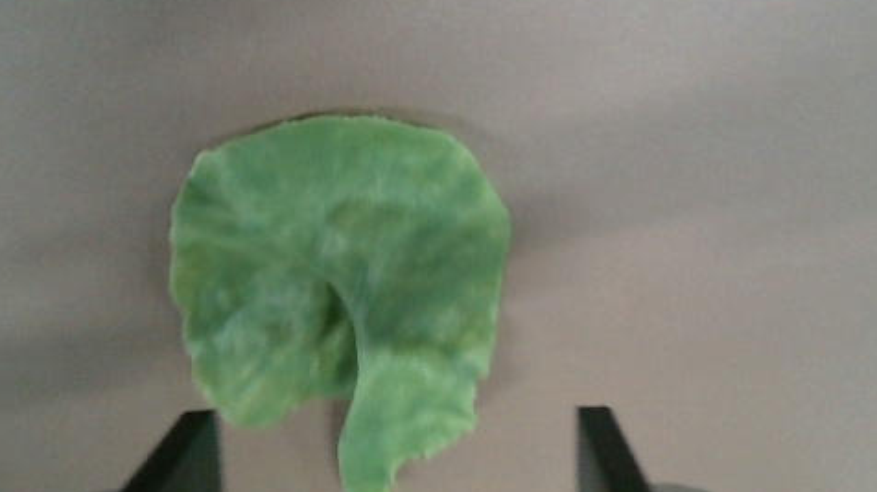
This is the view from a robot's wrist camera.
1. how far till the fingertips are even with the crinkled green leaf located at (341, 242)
roughly 0.059 m
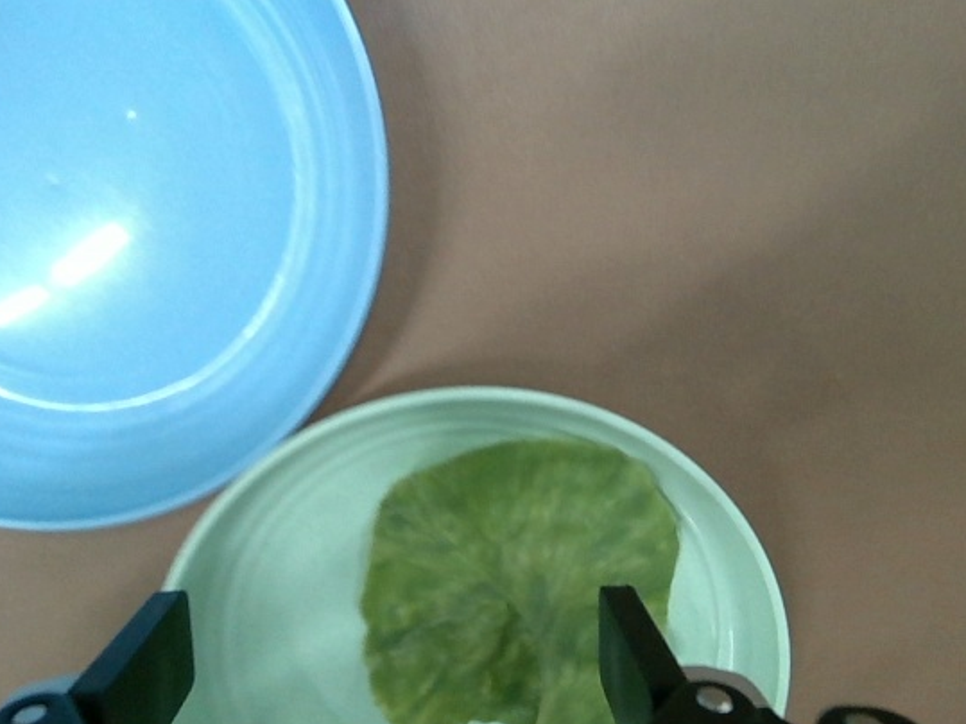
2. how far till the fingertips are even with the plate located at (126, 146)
roughly 0.046 m
